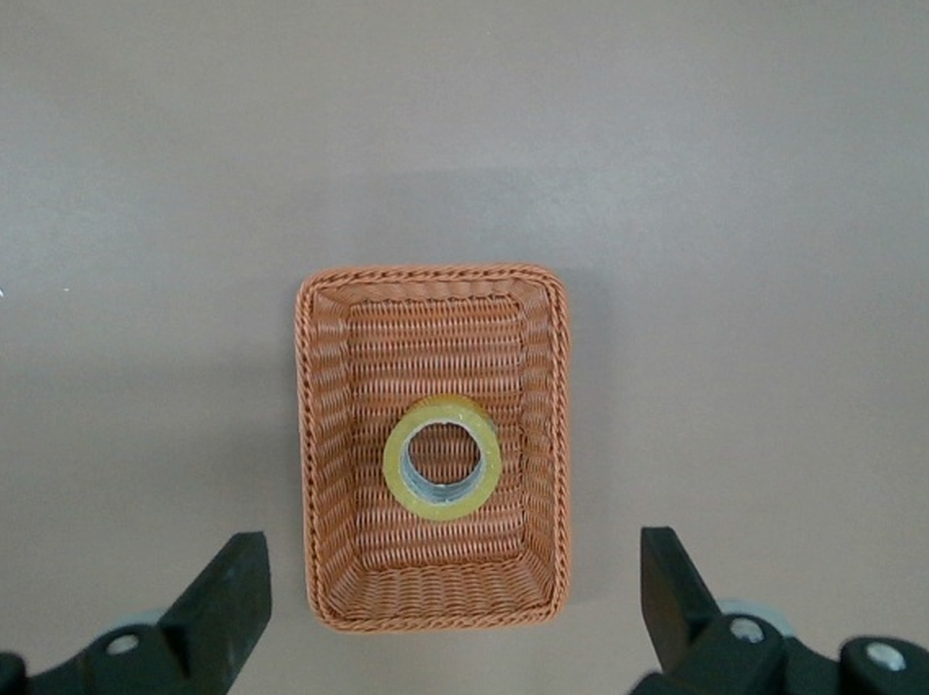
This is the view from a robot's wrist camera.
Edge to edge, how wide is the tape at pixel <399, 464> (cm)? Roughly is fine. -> I'd put it at 12 cm.
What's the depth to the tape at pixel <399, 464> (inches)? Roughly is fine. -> Around 23 in.
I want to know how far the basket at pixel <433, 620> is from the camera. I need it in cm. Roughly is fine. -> The camera is 59 cm from the basket at pixel <433, 620>.
